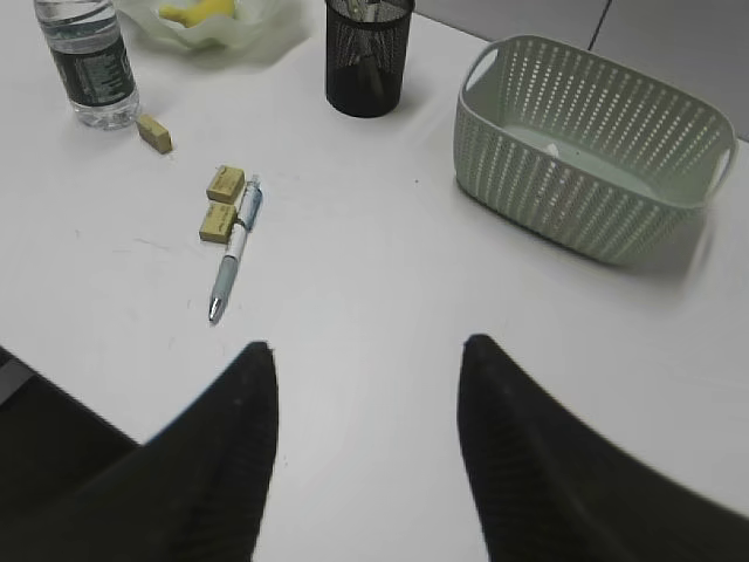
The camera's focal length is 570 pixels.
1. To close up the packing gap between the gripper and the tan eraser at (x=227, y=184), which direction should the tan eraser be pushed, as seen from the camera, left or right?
right
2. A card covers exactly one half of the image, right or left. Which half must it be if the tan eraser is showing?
right
